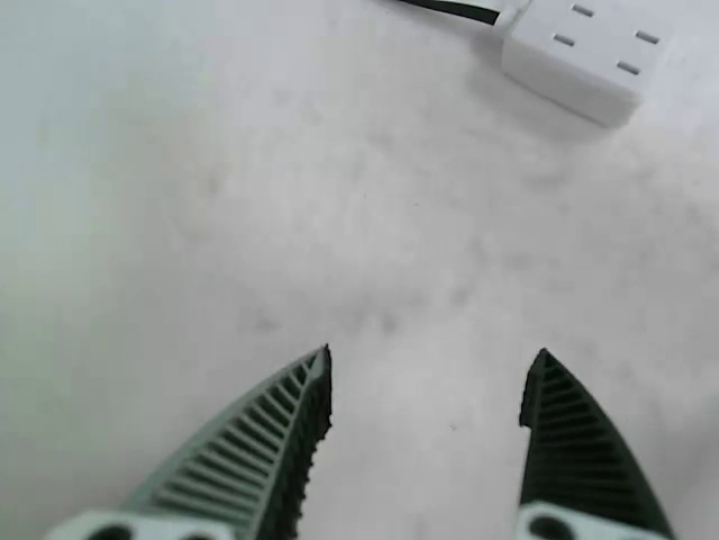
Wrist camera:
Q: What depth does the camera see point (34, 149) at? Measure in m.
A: 0.179
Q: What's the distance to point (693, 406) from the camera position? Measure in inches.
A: 5.8
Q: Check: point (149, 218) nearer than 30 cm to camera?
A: yes
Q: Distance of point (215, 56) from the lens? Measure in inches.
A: 6.9
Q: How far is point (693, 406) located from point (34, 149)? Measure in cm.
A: 22.7
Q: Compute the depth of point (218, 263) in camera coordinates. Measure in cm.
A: 16.7
